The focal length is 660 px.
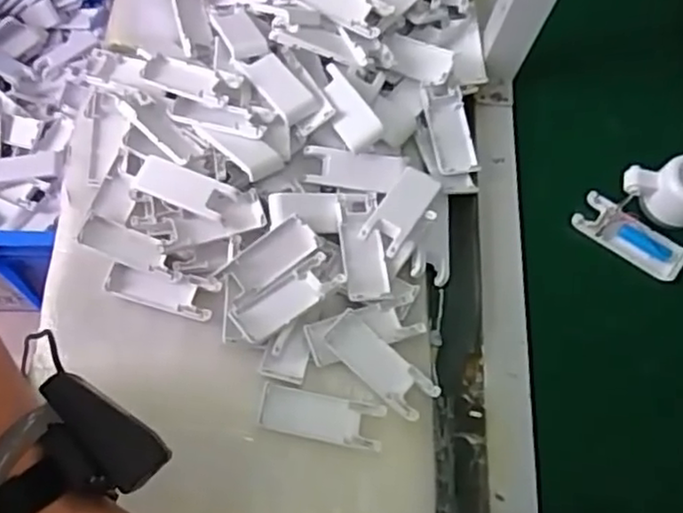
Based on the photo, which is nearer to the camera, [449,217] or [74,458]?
[74,458]

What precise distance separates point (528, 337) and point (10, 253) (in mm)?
532

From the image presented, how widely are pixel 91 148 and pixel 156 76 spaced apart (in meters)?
0.10

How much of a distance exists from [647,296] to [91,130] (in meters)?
0.56

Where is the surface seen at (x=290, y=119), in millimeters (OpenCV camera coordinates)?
(-51, -134, 655)

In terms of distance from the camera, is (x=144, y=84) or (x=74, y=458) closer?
(x=74, y=458)

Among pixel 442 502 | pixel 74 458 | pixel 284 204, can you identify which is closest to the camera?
pixel 74 458

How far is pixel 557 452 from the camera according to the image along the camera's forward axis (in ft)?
1.98

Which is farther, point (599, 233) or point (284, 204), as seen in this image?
point (599, 233)

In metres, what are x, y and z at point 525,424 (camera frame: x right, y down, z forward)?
(0.158, 0.148, 0.607)

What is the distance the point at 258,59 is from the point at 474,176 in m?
0.24

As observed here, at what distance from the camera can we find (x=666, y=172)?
0.69m

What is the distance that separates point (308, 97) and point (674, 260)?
0.38 meters

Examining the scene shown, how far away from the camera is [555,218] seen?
699 millimetres

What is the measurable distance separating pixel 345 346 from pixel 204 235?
16.4 centimetres

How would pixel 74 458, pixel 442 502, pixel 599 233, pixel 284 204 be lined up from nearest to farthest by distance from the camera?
pixel 74 458, pixel 442 502, pixel 284 204, pixel 599 233

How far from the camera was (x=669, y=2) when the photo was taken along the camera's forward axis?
3.137 feet

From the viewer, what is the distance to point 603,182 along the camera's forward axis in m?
0.71

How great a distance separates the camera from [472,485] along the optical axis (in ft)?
1.89

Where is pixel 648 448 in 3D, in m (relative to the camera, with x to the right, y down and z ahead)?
(0.251, 0.160, 0.590)

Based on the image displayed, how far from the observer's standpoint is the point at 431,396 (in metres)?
0.58

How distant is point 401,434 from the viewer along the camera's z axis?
1.845 ft

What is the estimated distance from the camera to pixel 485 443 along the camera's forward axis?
0.59m
